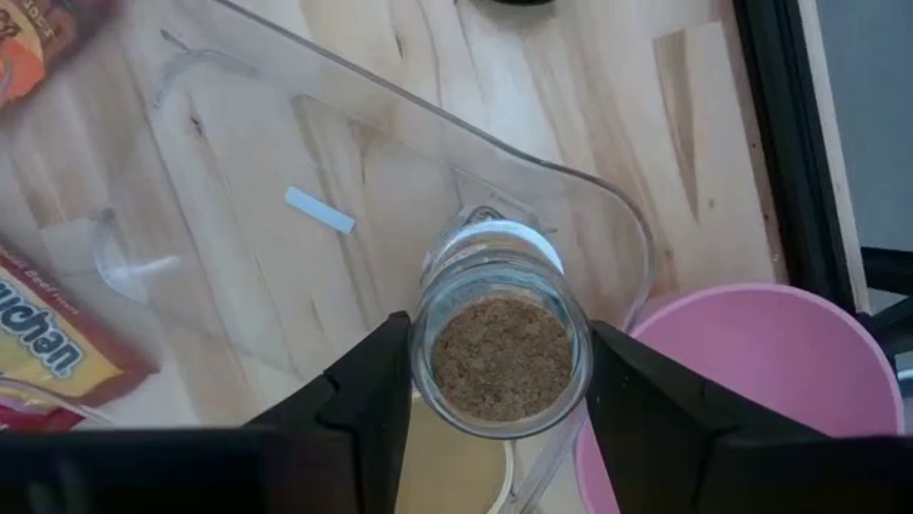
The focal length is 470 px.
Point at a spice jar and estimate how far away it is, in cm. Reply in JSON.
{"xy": [492, 263], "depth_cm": 10.9}
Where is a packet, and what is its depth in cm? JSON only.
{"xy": [64, 354], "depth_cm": 23.7}
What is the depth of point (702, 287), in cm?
27.7
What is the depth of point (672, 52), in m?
0.260
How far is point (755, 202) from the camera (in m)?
0.273
